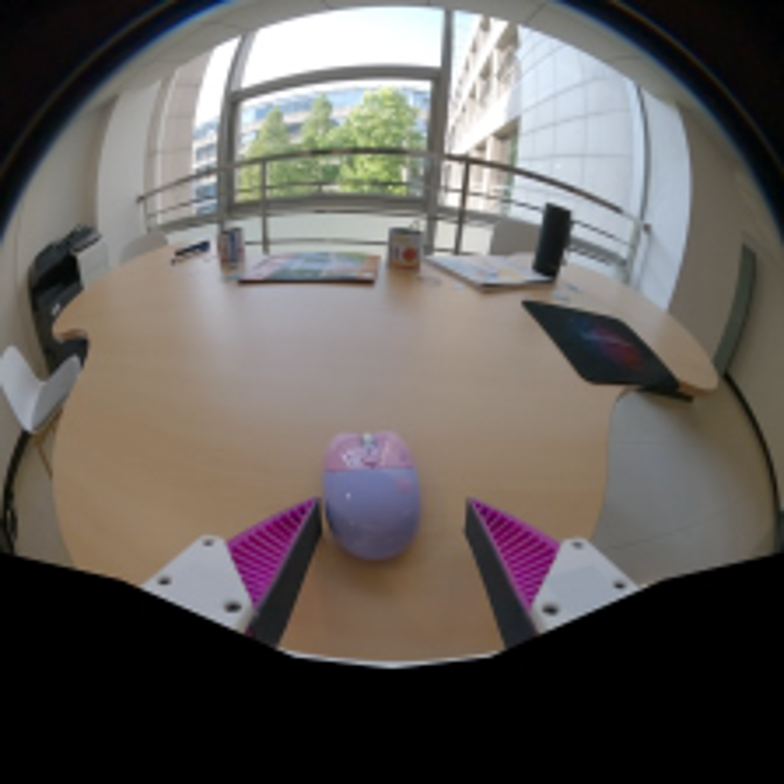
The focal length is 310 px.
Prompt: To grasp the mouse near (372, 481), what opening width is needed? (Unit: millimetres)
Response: Something like 54 mm.

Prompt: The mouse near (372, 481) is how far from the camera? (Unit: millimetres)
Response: That's 177 mm.

